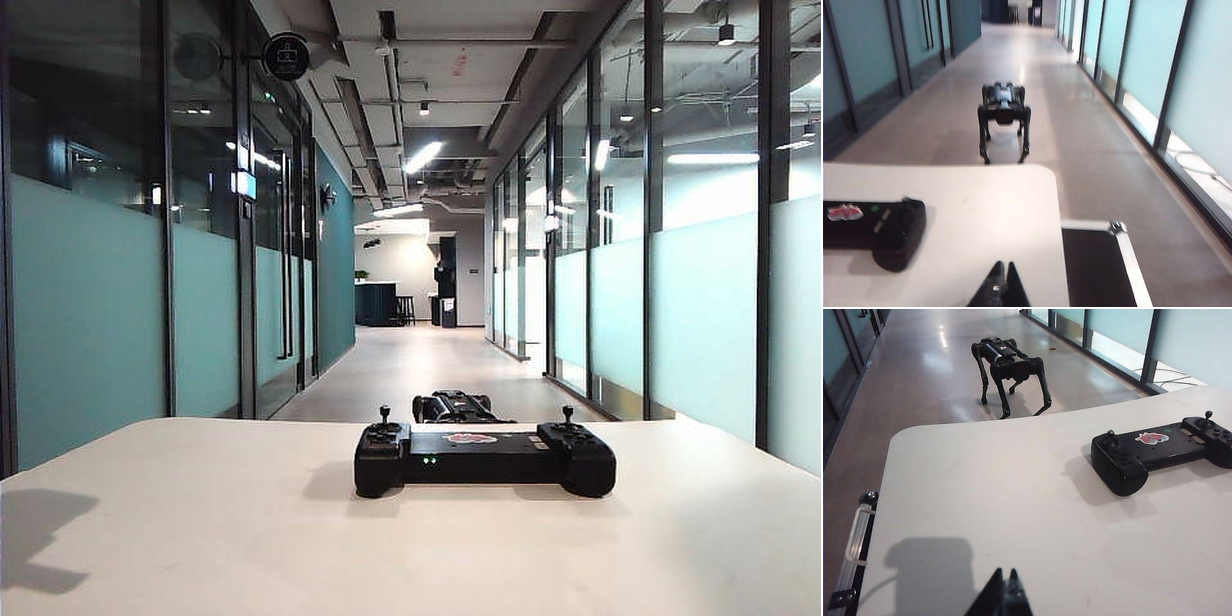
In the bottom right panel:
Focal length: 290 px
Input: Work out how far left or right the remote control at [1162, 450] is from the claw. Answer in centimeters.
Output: 19.5 right
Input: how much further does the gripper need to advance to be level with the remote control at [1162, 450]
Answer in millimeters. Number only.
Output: 320
